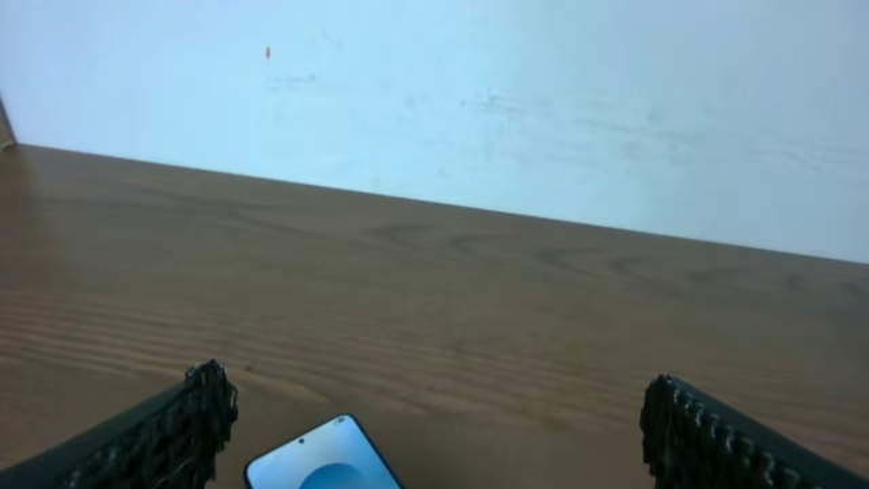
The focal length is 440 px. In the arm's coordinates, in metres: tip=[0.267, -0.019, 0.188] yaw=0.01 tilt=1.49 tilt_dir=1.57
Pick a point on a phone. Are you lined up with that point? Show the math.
Phone: pixel (330, 459)
Spot straight below the gripper: below the picture
Error right in the picture ≈ -0.039 m
Error up in the picture ≈ 0.100 m
Picture right, in the arm's axes = (cos(yaw), sin(yaw)) = (cos(0.01), sin(0.01)) = (1.000, 0.010)
Picture up, in the arm's axes = (-sin(yaw), cos(yaw)) = (-0.010, 1.000)
Move = error right × picture right + error up × picture up = -0.039 × (1.000, 0.010) + 0.100 × (-0.010, 1.000) = (-0.040, 0.100) m
Goal = tip + move = (0.267, -0.019) + (-0.040, 0.100) = (0.227, 0.081) m
Length of the move = √((-0.040)² + 0.100²) = 0.108 m
Lined up (within 0.02 m)? 0.108 ≥ 0.02, so no
